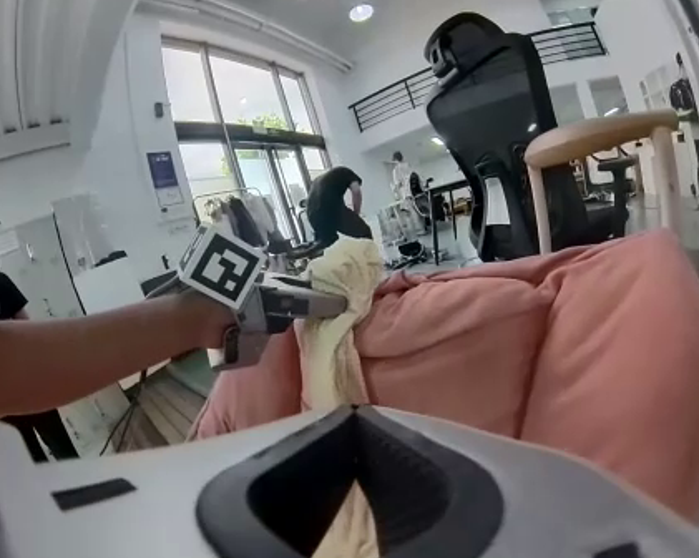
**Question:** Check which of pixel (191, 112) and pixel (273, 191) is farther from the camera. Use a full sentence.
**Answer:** Comparing how far pixel (191, 112) and pixel (273, 191) are from the camera, the farther is pixel (273, 191).

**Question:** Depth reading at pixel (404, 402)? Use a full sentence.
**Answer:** The distance between the lens and pixel (404, 402) is 26.6cm.

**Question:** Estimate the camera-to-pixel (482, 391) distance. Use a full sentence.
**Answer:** Along the camera's viewing axis, pixel (482, 391) is 22.6cm out.

